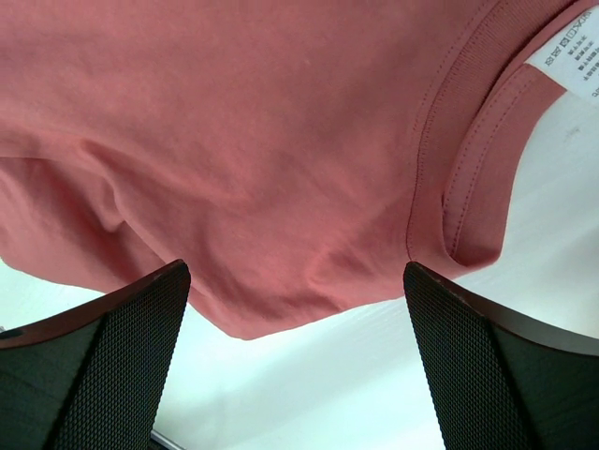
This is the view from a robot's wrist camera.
How far across, left or right, is the pink shirt at (298, 147) from the jaws in cm?
right 0.1 centimetres
How far apart sideways are the gripper tips and the white label at (568, 58), and in what direction?
Options: right 11.3 centimetres | left 11.3 centimetres
right 11.3 centimetres
If we only count the gripper's forward direction, how far is the white label at (568, 58) from the fingertips?
Options: 6.8 centimetres | 25.6 centimetres | 16.4 centimetres | 10.5 centimetres
6.8 centimetres
How far does the camera sit from the pink shirt at (298, 147)?
Options: 18.4 centimetres | 31.9 centimetres
18.4 centimetres
